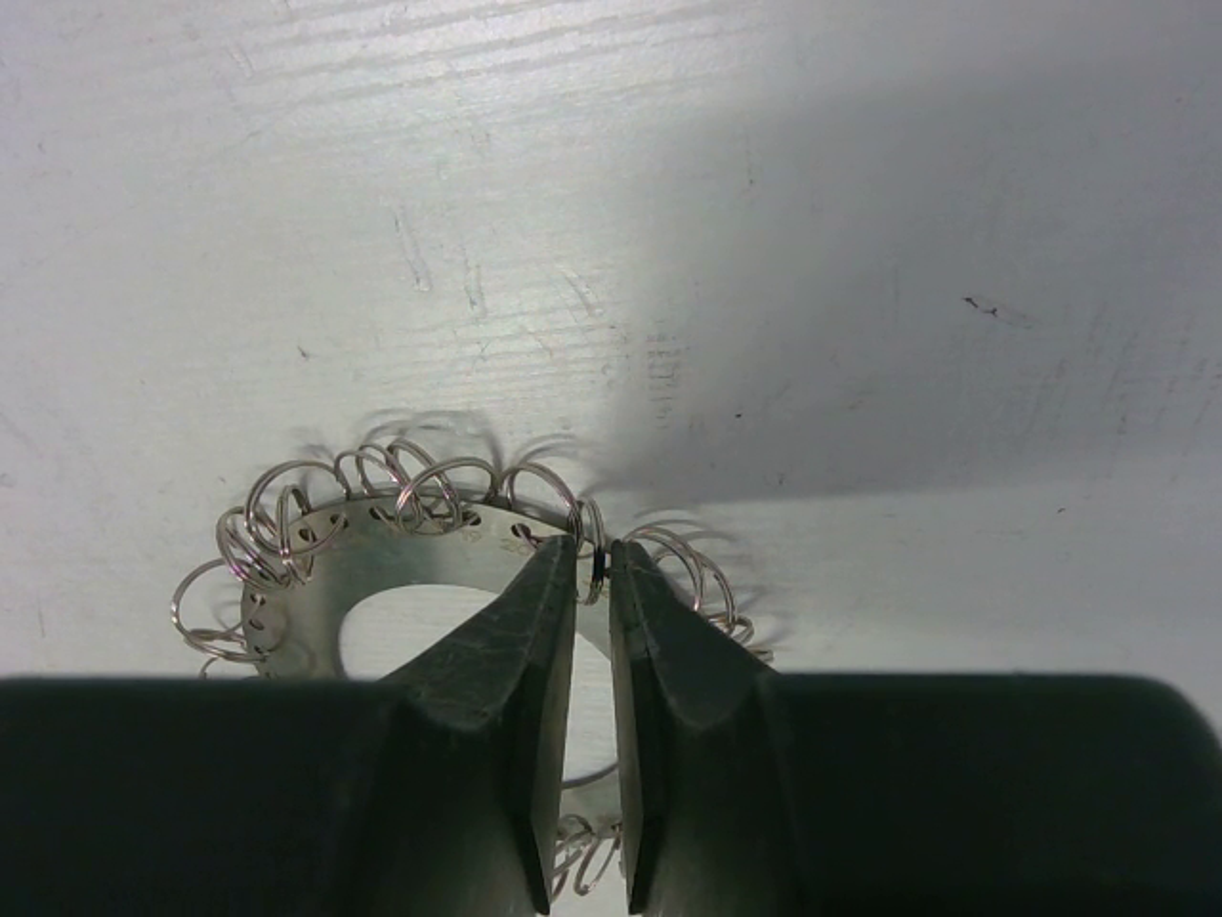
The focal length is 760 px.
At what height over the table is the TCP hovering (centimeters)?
1.7cm
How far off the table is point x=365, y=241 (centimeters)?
0.0cm
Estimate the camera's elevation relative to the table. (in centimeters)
12.6cm
